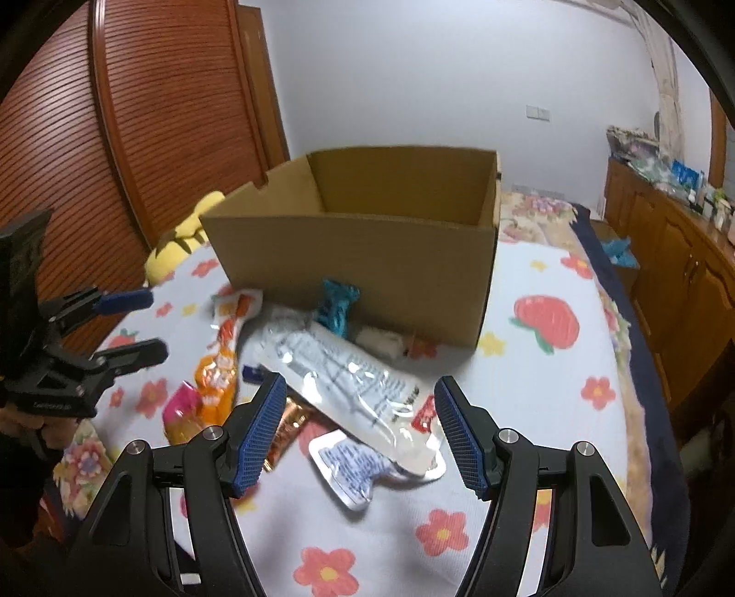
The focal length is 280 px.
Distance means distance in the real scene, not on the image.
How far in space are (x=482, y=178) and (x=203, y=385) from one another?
414mm

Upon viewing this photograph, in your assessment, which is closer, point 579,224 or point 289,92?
point 579,224

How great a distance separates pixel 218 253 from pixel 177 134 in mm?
858

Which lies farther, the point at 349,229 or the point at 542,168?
the point at 542,168

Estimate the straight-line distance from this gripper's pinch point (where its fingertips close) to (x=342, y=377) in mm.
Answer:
83

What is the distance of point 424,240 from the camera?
181 mm

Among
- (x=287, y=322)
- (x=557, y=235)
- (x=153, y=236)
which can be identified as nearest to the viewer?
(x=287, y=322)

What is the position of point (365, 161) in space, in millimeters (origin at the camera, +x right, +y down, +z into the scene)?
(8, -217, 393)

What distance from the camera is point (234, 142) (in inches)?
39.68

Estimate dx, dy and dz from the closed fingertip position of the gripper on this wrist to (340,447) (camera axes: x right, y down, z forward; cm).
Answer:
(-1.5, 6.4, 5.2)

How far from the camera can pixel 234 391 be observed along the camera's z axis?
223 millimetres

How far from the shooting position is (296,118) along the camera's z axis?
1.893 m

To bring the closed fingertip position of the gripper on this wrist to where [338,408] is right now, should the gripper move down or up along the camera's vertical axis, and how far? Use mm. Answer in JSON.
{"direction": "down", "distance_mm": 40}

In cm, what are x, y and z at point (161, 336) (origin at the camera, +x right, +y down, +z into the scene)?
(-27.2, 4.5, 31.8)

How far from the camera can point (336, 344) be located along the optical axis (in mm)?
240

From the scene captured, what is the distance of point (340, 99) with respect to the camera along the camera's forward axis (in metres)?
1.700

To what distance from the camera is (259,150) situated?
45.46 inches

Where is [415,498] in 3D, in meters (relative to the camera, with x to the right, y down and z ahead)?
(0.037, 0.130, 0.155)

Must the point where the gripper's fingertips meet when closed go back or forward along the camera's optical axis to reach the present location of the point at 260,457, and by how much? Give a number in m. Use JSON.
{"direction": "back", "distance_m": 0.052}

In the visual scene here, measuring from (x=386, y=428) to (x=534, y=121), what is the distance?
2086mm

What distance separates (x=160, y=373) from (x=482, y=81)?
2114 millimetres

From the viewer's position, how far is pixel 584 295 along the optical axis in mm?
256

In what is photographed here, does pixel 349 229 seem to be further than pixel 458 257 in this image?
Yes

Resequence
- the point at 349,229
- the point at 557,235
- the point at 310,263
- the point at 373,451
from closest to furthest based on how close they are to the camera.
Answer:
the point at 373,451, the point at 349,229, the point at 310,263, the point at 557,235

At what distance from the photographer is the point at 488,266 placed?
0.570 feet

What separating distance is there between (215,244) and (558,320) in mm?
389

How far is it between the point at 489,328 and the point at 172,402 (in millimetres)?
305
